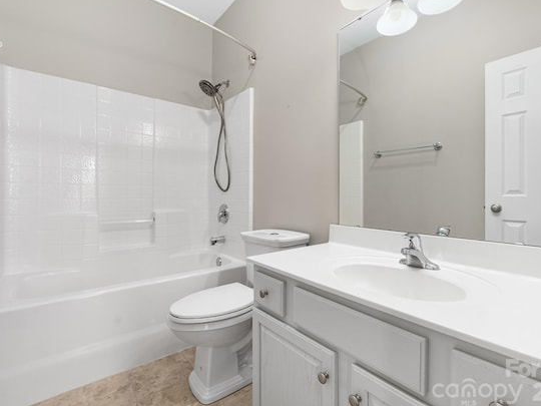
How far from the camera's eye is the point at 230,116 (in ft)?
7.66

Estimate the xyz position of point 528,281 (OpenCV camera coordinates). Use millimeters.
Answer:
(791, 239, 769)

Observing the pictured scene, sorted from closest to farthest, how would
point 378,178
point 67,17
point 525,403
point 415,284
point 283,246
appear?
point 525,403, point 415,284, point 378,178, point 283,246, point 67,17

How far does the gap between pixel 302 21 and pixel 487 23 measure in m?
1.04

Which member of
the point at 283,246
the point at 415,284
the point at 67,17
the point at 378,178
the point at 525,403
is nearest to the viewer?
the point at 525,403

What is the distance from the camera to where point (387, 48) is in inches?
47.4

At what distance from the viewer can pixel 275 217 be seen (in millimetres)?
1873

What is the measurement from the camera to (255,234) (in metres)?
1.65

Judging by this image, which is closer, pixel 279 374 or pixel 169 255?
pixel 279 374

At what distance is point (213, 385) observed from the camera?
1410 millimetres

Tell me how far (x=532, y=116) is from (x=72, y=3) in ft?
9.51

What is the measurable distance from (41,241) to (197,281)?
1.13 m

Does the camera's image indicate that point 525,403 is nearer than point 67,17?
Yes

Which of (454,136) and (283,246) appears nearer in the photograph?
(454,136)

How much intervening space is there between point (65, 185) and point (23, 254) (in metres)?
0.52

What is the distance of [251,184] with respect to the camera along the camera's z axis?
2.10m

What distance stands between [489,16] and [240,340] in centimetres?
181

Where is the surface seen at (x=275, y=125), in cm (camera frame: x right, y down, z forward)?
(4, -53, 186)

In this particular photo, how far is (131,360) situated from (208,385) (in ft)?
1.86

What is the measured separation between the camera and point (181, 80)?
258 centimetres

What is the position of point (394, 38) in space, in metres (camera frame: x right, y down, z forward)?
(0.56, -0.74, 1.18)

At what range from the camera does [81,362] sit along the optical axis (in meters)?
1.52

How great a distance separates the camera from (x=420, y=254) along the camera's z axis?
940 mm
